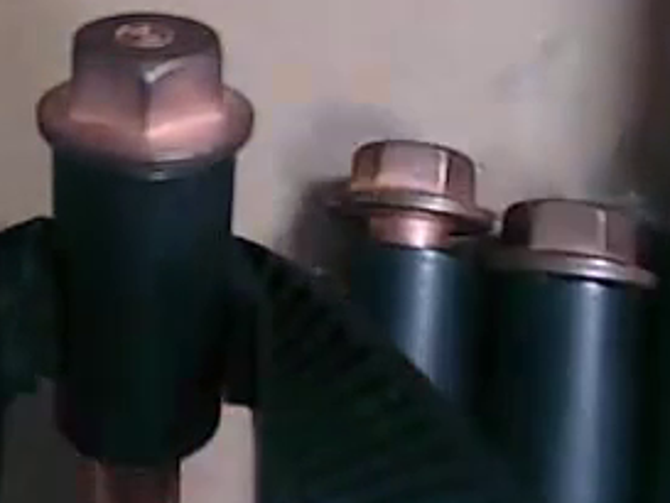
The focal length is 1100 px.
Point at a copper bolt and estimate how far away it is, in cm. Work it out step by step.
Position in the image: (413, 190)
Opposite edges: (342, 193), (474, 193)
Size in pixels = 474 - 342 = 132 px
Real size ≈ 1.7 cm
Depth = focal length × real size / size in pixels = 1100 × 1.7 / 132 = 14.2 cm
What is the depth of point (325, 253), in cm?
15.6
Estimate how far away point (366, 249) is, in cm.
13.9
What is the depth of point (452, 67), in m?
0.163
